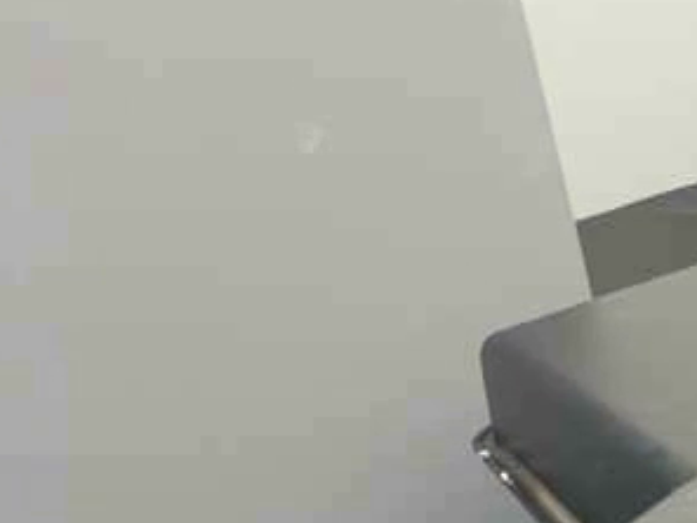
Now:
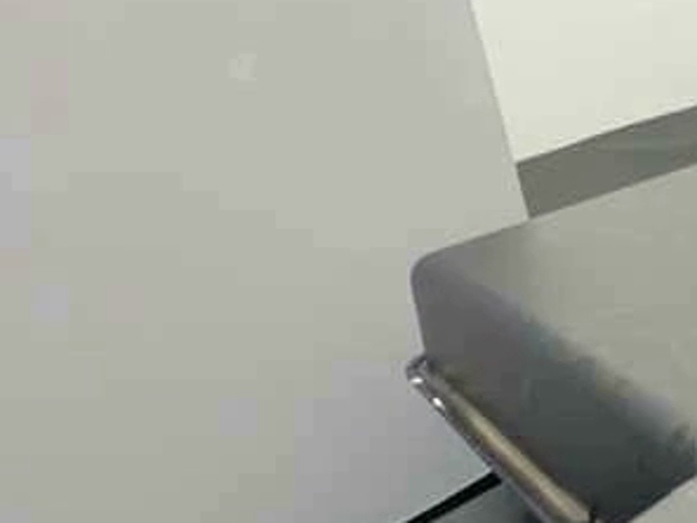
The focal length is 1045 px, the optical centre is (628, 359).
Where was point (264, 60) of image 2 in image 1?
[350, 148]
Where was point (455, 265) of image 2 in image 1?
[524, 343]
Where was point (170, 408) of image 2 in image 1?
[249, 477]
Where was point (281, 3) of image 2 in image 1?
[367, 96]
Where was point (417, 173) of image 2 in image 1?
[488, 253]
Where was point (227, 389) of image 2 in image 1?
[302, 459]
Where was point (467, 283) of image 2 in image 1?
[536, 364]
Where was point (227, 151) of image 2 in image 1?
[312, 234]
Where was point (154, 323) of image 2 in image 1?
[237, 396]
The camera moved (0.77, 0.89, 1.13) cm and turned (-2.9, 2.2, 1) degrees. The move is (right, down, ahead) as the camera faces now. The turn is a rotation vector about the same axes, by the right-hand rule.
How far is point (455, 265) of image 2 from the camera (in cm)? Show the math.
Match in image 1: (524, 343)
Lens distortion: small
Without the rotation = (524, 343) rotated by (2.9, -2.2, -1) degrees = (482, 292)
Parallax in x = 482 - 455 = 27 px
Pixels from centre = 482 - 628 = -146 px
Depth = (focal length * move right - pixels from centre * move ahead) / parallax = (1045 * 0.77 - (-146) * 1.13) / 27 = (804.65 - (-164.98)) / 27 = 969.63 / 27 = 35.9 cm
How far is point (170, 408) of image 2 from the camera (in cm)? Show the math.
Match in image 1: (249, 477)
Lens distortion: too large to triangulate
Depth: about 37.8 cm
